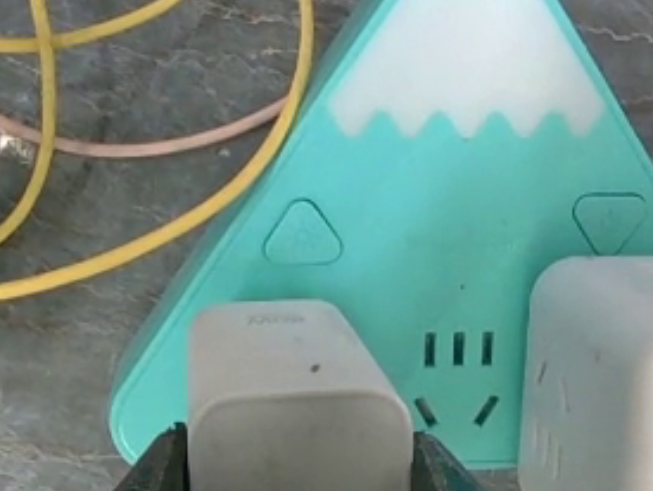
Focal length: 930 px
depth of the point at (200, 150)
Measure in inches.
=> About 9in from the camera.
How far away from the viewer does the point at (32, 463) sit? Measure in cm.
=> That's 22cm.
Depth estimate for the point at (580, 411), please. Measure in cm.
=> Roughly 17cm.
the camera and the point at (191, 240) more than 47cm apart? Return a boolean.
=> False
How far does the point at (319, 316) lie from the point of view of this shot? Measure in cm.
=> It's 16cm away.
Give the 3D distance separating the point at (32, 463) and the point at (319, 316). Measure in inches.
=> Roughly 4in.
